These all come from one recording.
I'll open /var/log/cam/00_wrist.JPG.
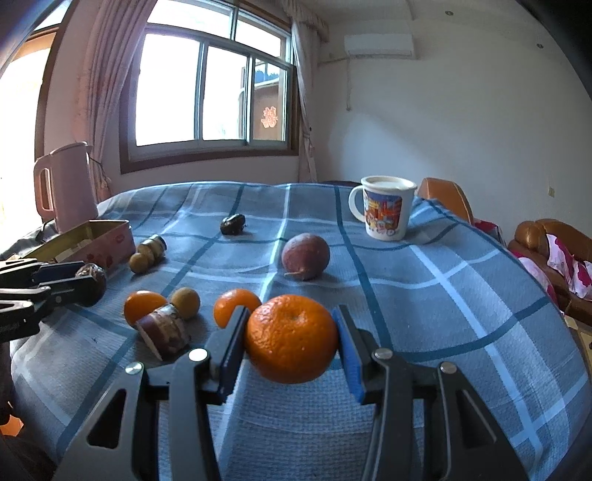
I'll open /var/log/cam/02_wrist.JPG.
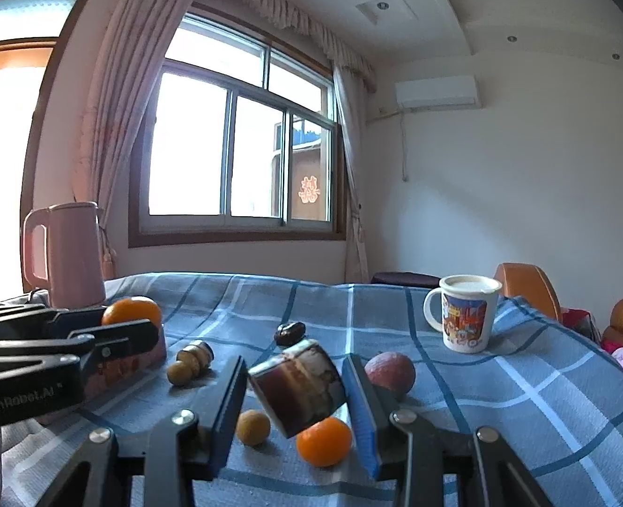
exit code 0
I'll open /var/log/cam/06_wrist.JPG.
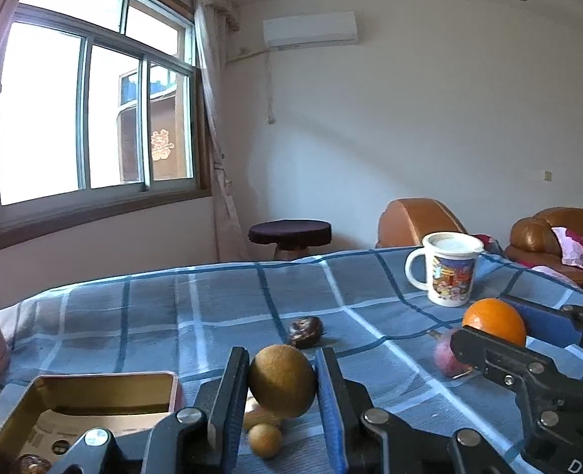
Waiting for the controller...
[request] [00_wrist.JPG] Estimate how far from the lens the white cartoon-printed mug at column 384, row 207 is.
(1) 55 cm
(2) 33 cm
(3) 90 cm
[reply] 2
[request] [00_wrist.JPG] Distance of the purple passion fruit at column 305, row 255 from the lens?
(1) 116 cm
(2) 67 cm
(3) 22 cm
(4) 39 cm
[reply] 3
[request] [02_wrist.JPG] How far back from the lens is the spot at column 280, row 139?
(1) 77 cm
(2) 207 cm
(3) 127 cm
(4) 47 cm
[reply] 2
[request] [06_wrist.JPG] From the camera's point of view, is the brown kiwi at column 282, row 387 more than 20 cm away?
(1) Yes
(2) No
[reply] 2
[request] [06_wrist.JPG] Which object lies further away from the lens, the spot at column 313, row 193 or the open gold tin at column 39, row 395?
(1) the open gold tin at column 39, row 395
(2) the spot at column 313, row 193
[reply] 2
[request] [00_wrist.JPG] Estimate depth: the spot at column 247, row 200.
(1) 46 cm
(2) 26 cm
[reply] 1
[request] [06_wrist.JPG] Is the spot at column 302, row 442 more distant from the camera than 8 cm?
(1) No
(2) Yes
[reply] 2
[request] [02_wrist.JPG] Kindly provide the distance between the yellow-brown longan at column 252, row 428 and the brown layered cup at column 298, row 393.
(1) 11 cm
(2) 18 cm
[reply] 1
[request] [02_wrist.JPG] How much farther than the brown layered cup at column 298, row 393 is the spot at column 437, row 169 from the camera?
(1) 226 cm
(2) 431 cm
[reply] 1
